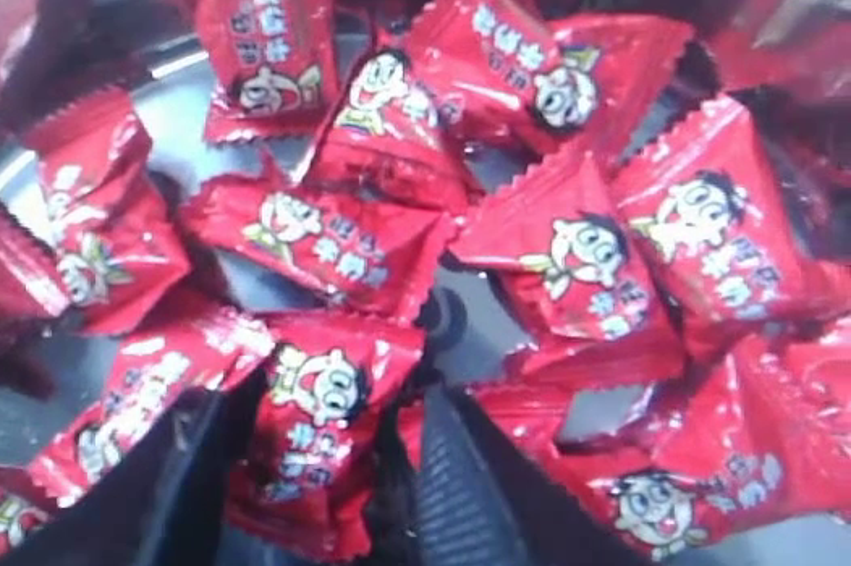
Question: What about the red candy at <303, 484>, within 20mm of the jaw tips? Format: JSON
Answer: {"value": true}

